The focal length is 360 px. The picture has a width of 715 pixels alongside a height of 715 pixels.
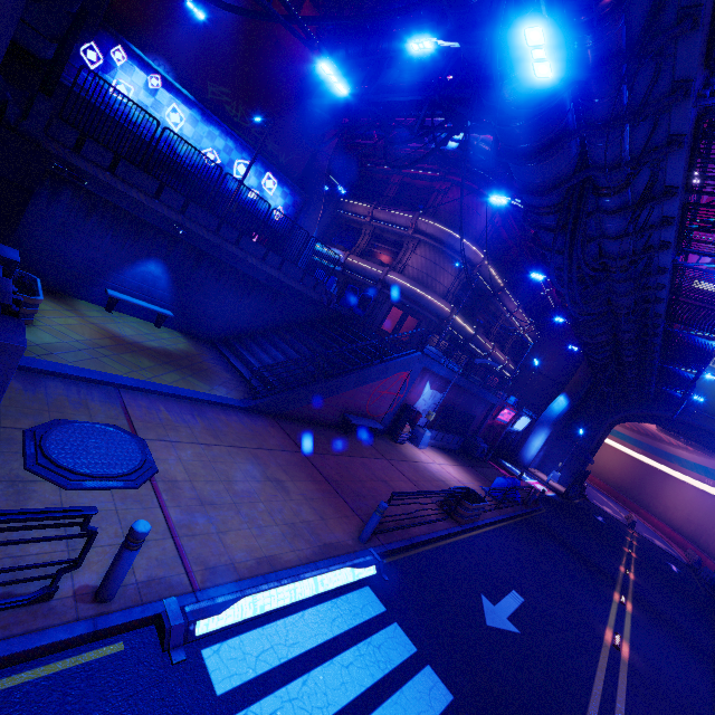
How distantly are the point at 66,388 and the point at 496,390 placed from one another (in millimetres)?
25242

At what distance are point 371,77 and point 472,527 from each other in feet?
71.8

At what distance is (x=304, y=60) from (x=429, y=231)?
504 inches

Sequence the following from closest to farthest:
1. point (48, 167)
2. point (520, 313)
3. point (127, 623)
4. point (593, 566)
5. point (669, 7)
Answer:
point (127, 623), point (669, 7), point (48, 167), point (593, 566), point (520, 313)

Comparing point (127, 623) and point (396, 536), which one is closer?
point (127, 623)

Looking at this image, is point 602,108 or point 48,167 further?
point 48,167

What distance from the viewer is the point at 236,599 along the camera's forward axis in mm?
5383

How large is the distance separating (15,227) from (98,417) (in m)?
3.99

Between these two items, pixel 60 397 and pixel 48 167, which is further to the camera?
pixel 48 167

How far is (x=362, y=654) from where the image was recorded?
5.91 meters

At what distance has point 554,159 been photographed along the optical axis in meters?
9.32

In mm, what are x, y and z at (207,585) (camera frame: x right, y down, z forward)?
(-2244, 3412, 5340)

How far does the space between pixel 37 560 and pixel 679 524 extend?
6462cm

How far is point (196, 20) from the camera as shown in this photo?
679 inches

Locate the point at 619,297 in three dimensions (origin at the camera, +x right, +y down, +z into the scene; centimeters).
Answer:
(1158, -264, 1580)

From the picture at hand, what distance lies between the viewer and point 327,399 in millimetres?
14641

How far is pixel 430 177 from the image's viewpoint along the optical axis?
2739cm

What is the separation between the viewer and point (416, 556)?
9.62m

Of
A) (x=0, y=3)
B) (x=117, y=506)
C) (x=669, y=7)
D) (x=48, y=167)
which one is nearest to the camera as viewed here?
(x=0, y=3)

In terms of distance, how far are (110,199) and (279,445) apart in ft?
34.1

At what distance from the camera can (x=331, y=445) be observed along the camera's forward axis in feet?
43.8

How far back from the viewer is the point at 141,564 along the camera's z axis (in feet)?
16.7

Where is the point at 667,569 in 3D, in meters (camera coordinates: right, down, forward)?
(23.45, 16.02, 27.05)
